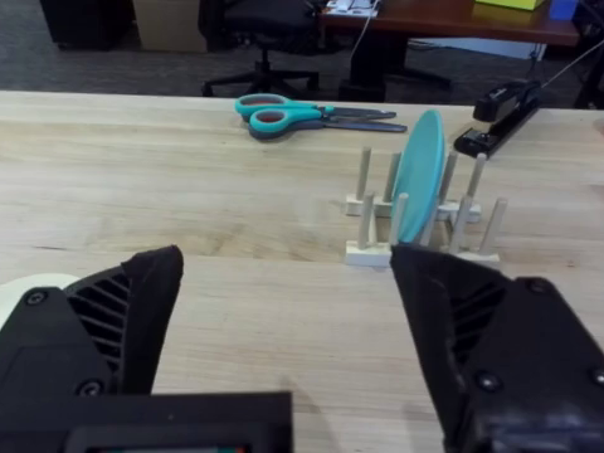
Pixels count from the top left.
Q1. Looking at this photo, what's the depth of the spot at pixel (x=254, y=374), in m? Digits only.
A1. 0.318

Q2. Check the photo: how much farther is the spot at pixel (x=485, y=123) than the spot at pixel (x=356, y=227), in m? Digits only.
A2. 0.157

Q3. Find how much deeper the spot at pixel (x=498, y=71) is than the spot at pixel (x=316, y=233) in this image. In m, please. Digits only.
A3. 2.495

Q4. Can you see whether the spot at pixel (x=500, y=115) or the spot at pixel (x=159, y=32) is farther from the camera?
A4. spot at pixel (x=159, y=32)

